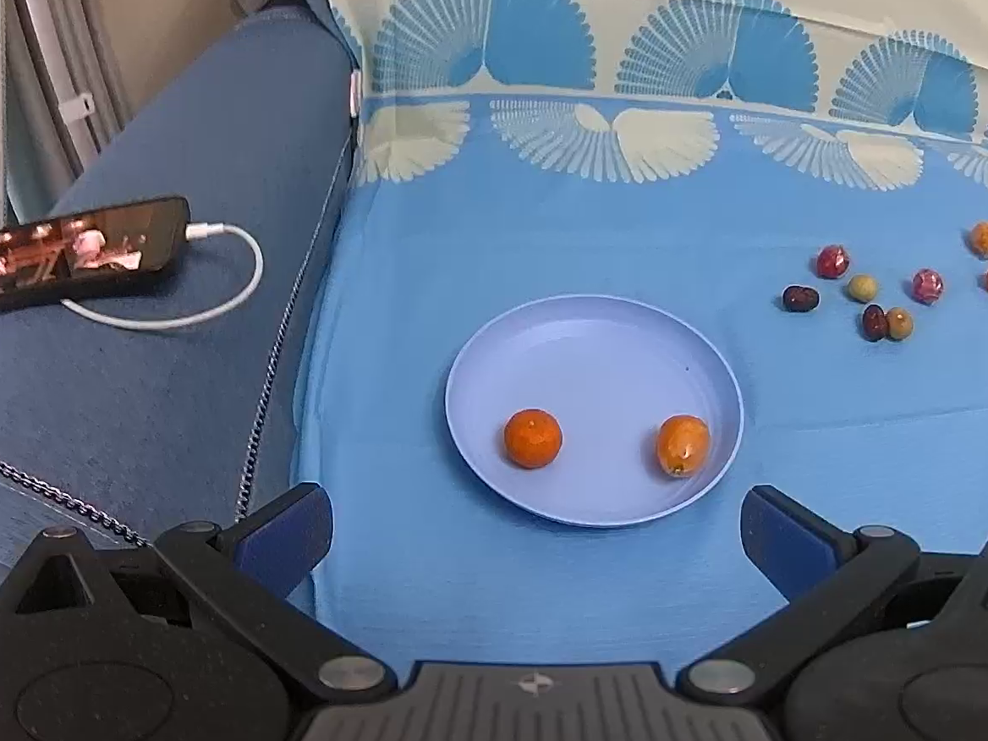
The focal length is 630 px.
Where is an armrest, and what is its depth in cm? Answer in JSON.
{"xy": [162, 298], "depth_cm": 29.8}
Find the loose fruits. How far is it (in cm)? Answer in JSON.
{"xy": [927, 286], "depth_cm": 51.2}
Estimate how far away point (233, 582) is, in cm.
7.6
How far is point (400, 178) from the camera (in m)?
0.653
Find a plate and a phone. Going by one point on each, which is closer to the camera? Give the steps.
Plate: pixel (492, 357), depth ≈ 45.2 cm
Phone: pixel (74, 255), depth ≈ 28.2 cm
Depths: 28.2 < 45.2
Closer to the camera: phone
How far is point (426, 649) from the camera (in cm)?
31.4
